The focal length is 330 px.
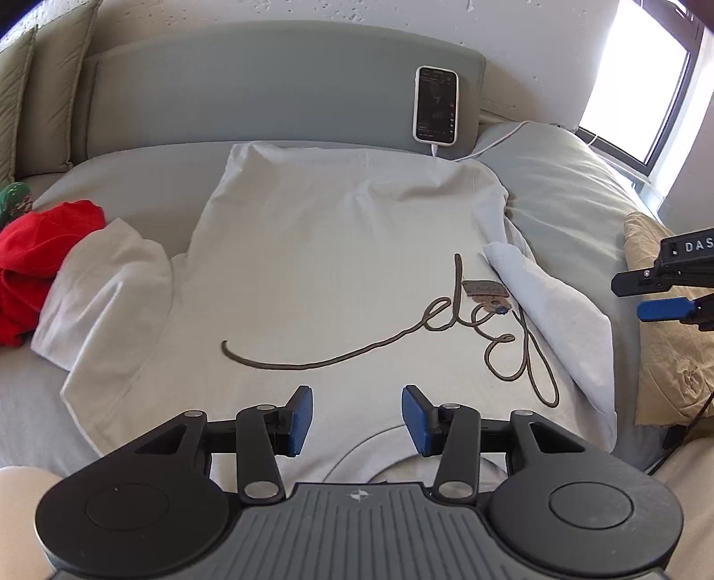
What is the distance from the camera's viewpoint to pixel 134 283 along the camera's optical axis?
20.4cm

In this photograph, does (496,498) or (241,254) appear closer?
(496,498)

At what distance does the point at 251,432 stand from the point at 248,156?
0.469m

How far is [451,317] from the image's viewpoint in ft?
0.903

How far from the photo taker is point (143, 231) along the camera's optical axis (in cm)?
31.9

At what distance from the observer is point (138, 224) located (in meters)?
0.328

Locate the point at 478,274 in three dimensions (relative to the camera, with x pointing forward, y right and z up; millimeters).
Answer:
(331, 123, 41)

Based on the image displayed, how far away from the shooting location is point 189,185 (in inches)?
15.58

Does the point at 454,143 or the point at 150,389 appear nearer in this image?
the point at 150,389

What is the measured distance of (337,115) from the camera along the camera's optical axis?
53.9 centimetres

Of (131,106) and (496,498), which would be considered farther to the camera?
(131,106)

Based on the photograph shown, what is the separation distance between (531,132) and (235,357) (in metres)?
0.671

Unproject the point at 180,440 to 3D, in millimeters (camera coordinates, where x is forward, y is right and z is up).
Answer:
(81, -52, -37)

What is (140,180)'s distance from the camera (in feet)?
1.317

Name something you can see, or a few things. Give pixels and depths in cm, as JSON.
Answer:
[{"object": "bed", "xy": [557, 188], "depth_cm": 41.6}]

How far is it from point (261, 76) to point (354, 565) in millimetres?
694

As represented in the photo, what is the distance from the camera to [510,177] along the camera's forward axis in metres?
0.472

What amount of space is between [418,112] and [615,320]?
0.486 m
